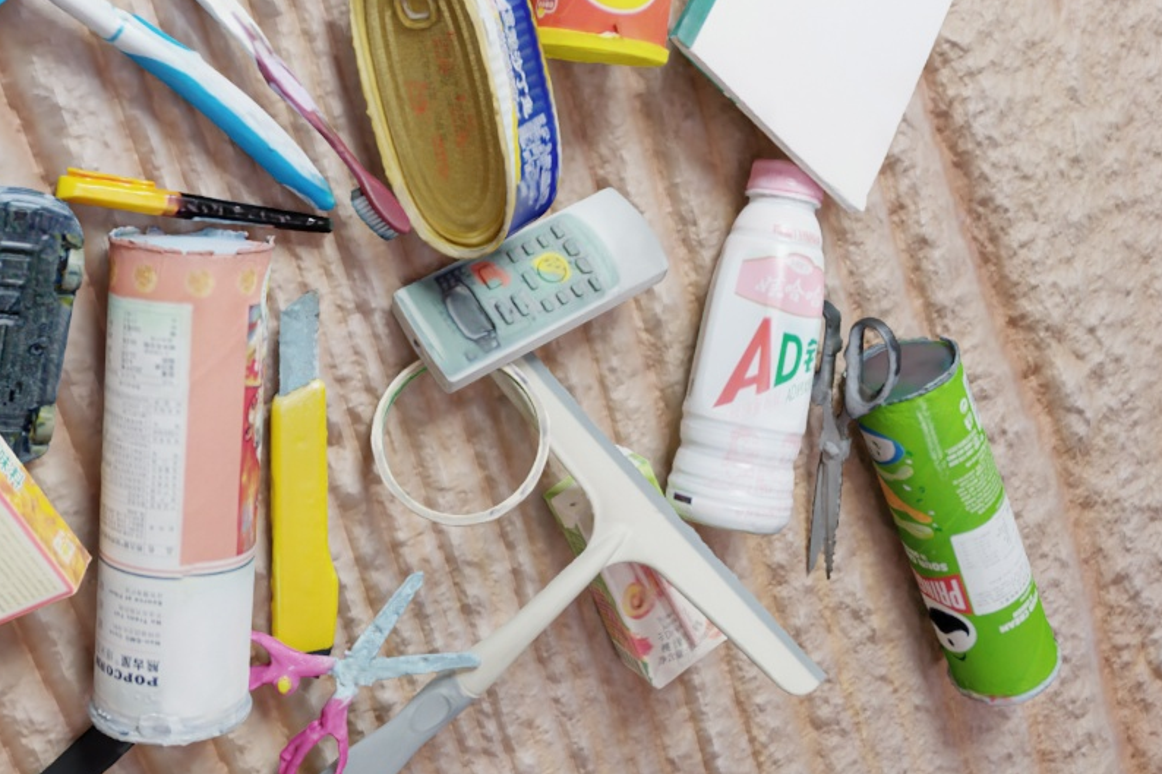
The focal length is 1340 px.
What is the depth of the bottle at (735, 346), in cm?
72.3
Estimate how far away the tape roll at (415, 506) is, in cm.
65.2
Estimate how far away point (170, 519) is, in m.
0.55
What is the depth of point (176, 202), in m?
0.59
